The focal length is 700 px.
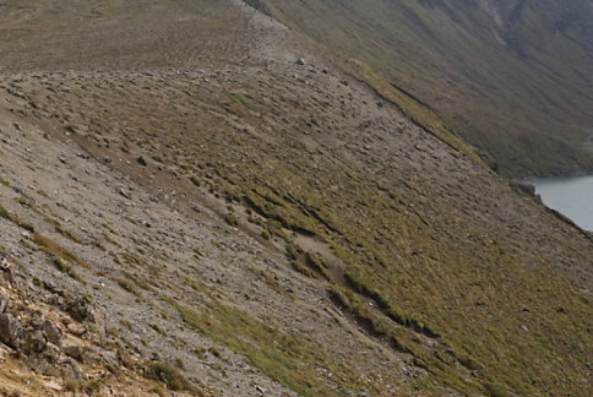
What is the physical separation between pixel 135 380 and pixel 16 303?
3.42 meters

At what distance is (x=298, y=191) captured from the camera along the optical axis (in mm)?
50252

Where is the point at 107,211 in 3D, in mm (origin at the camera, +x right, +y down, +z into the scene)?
(-8850, 647, 32170)

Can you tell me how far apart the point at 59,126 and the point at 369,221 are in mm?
23682

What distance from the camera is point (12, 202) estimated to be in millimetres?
26132

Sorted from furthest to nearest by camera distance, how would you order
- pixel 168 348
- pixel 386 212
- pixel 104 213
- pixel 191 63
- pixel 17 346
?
pixel 191 63
pixel 386 212
pixel 104 213
pixel 168 348
pixel 17 346

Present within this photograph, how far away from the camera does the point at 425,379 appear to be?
118 ft

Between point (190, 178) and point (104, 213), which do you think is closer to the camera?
point (104, 213)

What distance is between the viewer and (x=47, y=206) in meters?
28.2

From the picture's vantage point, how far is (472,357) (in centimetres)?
4205

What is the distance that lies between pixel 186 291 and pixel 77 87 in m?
25.3

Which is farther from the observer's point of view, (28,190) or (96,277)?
(28,190)

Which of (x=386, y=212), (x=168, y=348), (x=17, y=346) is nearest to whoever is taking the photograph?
(x=17, y=346)

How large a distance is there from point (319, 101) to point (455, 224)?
18002 millimetres

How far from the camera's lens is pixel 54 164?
114ft

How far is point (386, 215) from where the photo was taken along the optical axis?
183 ft

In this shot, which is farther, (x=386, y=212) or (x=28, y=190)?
(x=386, y=212)

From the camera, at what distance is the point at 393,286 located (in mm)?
45467

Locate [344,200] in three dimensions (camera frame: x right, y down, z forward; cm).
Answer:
(343, 4, 5417)

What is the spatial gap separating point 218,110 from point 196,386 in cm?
3952

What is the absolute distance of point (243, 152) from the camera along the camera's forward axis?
51030 millimetres

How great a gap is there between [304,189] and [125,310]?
30.3 m

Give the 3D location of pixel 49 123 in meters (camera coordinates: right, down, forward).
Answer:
(-14.70, -4.41, 40.01)
